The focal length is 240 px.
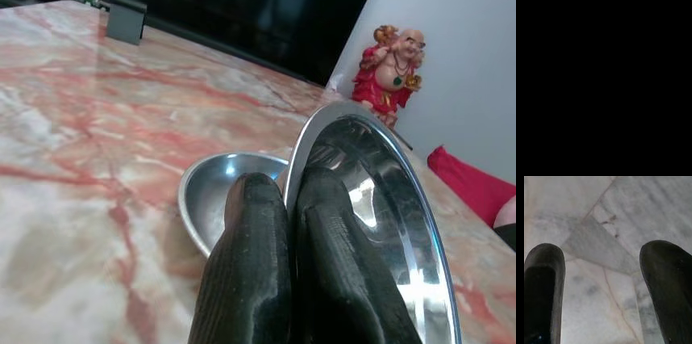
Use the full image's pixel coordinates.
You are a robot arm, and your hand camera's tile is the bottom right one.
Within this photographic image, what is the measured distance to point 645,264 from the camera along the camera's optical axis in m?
0.101

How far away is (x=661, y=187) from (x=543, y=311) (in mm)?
706

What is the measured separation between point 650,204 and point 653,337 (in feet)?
1.209

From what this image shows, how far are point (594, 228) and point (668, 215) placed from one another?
21.6 centimetres

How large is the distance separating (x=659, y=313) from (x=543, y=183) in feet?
2.034

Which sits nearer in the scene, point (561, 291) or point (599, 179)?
point (561, 291)

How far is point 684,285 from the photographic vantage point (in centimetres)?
7.3

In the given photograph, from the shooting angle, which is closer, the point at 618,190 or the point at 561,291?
the point at 561,291

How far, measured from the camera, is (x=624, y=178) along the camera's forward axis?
0.685 m

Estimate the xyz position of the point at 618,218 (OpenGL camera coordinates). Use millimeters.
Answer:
(29, 115, -685)

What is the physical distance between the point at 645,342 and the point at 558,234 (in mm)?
383

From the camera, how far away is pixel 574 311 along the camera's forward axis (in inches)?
26.56

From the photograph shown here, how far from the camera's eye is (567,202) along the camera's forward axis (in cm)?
65.2

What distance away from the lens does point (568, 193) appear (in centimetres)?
65.1

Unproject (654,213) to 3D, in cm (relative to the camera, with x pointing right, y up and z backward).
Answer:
(13.1, 13.2, -70.8)

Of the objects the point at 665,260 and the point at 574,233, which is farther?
the point at 574,233

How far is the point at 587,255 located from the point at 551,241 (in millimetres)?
104

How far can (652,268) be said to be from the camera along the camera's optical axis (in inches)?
3.71

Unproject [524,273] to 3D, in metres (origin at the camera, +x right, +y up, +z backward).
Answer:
(-0.026, -0.004, -0.074)

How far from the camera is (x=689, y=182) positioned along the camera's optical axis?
728 mm

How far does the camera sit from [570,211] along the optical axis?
0.655 meters
